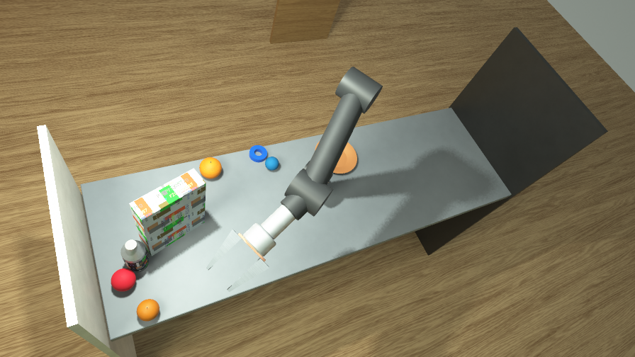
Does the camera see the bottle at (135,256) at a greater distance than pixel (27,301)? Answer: no
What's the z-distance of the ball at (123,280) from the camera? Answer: about 1.12 metres
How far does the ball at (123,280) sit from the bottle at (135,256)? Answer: about 0.08 metres
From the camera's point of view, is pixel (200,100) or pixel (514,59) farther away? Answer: pixel (200,100)
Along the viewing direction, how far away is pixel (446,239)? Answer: about 2.24 metres
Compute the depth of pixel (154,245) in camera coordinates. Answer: about 1.19 metres
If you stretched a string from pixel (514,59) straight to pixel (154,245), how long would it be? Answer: about 1.55 metres
